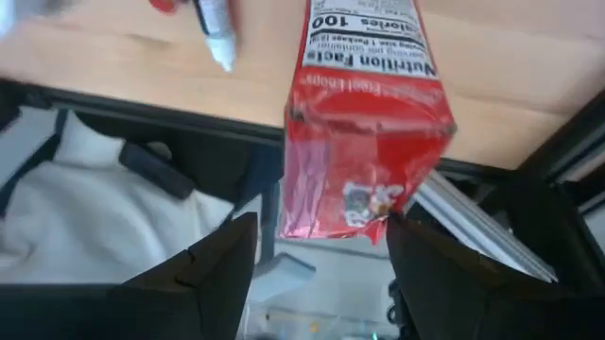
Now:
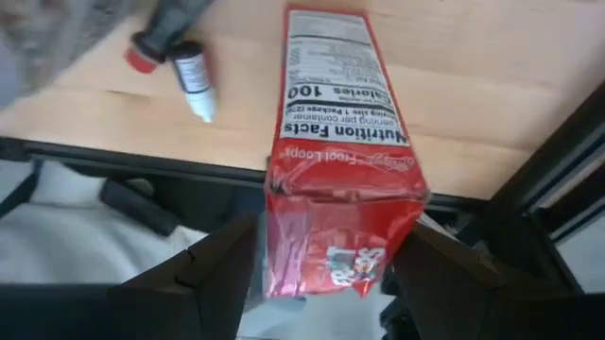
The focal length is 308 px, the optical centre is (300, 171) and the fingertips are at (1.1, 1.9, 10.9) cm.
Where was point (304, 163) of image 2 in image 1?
[326, 91]
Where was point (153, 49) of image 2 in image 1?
out of view
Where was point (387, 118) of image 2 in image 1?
[416, 50]
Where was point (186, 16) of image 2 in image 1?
out of view
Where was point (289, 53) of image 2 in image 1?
out of view
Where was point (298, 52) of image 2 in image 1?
out of view
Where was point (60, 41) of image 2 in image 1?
out of view
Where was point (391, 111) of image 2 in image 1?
[421, 45]
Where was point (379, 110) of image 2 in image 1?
[408, 43]
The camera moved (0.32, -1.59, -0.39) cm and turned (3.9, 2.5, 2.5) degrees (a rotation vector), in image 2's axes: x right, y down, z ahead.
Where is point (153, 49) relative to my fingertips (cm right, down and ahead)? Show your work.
Match in image 1: out of view, so can't triangulate
Estimated depth ≈ 15.9 cm
Right of the camera ≈ -7.7 cm
Down from the camera ≈ -6.4 cm
Offset = (right, down, depth) − fingertips = (-7.7, -6.4, 15.9) − (1.1, 1.9, 10.9) = (-8.8, -8.3, 5.0) cm
Is that point where the fingertips would close? no
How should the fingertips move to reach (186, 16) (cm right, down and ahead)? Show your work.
Match in image 1: out of view, so can't triangulate
Estimated depth ≈ 14.7 cm
Right of the camera = (x − centre x) × depth / focal length = (186 − 300) × 14.7 / 308 = -5.4 cm
Down from the camera = (y − centre y) × depth / focal length = (16 − 171) × 14.7 / 308 = -7.4 cm
Offset = (right, down, depth) − fingertips = (-5.4, -7.4, 14.7) − (1.1, 1.9, 10.9) = (-6.5, -9.3, 3.8) cm
Is that point where the fingertips would close? no
